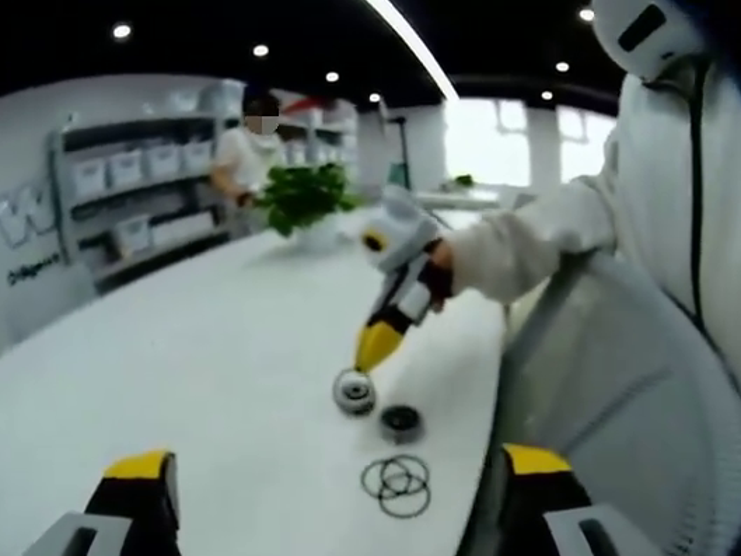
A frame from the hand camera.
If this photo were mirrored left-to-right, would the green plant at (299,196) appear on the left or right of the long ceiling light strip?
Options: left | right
right
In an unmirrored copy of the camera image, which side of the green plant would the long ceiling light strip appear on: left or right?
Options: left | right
right
